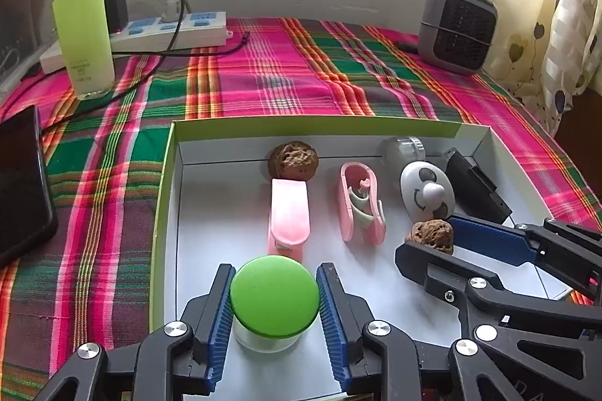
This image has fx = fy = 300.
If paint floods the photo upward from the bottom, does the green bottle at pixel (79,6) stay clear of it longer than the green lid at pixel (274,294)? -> Yes.
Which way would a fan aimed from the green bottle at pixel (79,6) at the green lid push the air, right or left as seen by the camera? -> Right.
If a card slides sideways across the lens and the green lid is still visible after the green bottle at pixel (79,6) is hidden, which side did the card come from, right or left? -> Left.
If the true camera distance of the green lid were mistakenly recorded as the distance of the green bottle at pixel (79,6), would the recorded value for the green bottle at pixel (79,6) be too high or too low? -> Too low.
